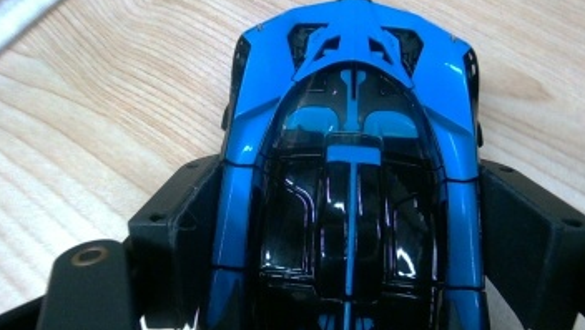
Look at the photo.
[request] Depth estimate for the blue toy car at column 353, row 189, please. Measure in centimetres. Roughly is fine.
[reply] 7
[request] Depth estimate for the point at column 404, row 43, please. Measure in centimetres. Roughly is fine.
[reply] 9
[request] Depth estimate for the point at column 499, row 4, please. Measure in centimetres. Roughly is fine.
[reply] 13
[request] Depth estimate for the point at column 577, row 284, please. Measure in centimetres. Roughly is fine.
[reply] 6
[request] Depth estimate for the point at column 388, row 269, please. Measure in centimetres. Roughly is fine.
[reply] 7
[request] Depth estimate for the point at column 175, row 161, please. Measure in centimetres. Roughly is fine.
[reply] 12
